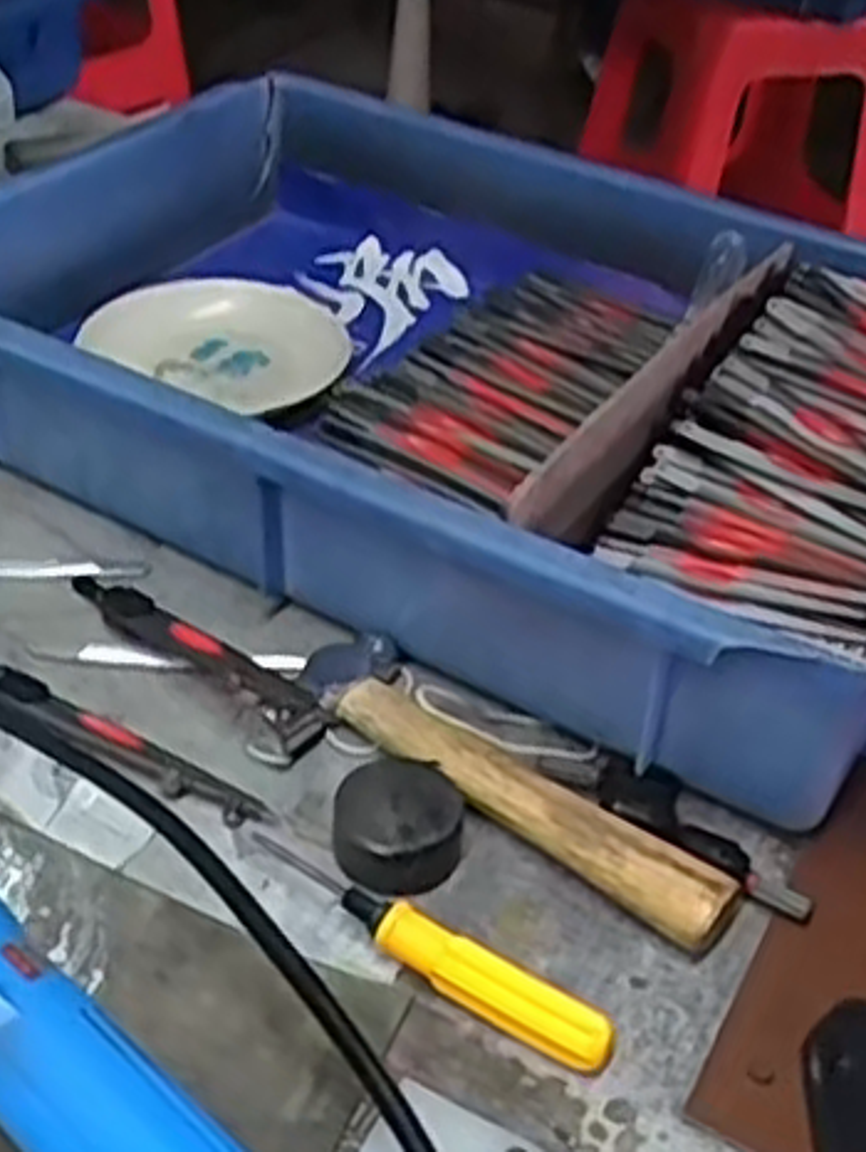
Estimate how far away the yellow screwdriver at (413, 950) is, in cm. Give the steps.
Opposite edges: (242, 833), (615, 1044)
Real span across the line of sight: about 12.0 cm
Span in the image = sqrt((615 - 242)^2 + (1044 - 833)^2) = 429 px
Focal length: about 1410 px
Distance = focal length * real span / span in the image = 1410 * 12.0 / 429 = 39.4 cm
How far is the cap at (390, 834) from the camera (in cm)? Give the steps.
Opposite edges: (391, 754), (391, 897)
Real span across the line of sight: about 4.3 cm
Span in the image = 897 - 754 = 143 px
Distance = focal length * real span / span in the image = 1410 * 4.3 / 143 = 42.4 cm
